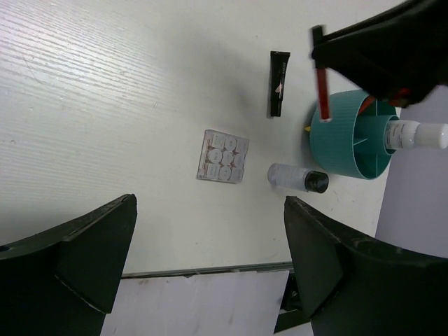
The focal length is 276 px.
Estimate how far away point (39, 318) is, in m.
0.073
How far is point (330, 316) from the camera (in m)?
0.087
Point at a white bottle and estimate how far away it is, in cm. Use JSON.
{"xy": [420, 135], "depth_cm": 37.9}
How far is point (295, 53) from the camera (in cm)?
44.3
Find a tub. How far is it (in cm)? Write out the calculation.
Pixel: (346, 143)
Edges: (309, 127), (385, 137)
Size in pixels = √((385 - 309)² + (137 - 127)²) = 77 px
True size ≈ 11.5 cm
Distance from the camera = focal length · true size / size in pixels = 276 · 11.5 / 77 = 41.2 cm
